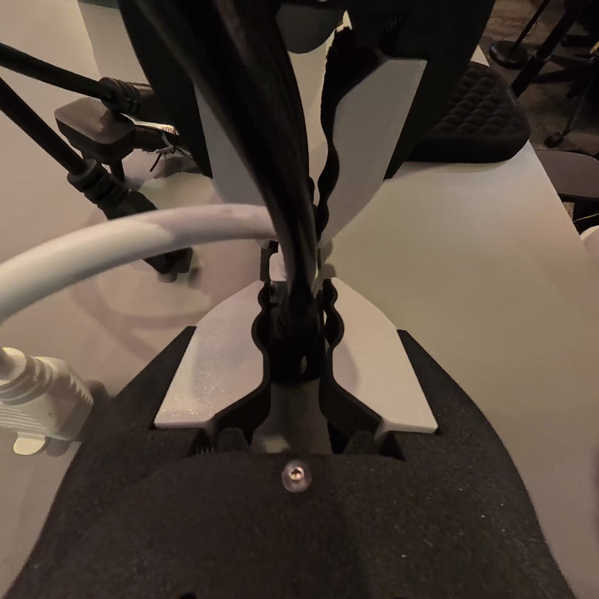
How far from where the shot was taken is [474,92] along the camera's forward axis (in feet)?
0.812

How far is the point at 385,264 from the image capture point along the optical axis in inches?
7.59

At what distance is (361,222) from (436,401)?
16.4 centimetres

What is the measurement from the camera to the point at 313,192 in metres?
0.137

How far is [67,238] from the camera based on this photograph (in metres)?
0.047

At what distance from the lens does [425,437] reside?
0.060m

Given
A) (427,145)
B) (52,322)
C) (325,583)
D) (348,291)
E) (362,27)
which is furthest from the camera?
(427,145)

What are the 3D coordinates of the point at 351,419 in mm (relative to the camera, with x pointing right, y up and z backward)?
(14, -33, -68)

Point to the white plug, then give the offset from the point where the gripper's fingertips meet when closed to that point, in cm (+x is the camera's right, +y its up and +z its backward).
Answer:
[38,405], offset (-10.4, -5.1, 4.3)

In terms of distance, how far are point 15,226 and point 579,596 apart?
0.405 m

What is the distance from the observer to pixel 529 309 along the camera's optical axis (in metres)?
0.191

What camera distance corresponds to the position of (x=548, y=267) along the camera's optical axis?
206 mm

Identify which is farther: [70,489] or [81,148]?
[81,148]

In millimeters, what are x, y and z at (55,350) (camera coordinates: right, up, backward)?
(-146, -30, -150)

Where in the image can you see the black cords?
(285, 201)

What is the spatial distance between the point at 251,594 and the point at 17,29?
45.0 centimetres

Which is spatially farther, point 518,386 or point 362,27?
point 518,386

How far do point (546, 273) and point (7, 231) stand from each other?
0.402m

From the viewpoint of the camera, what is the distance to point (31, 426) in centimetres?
10.6
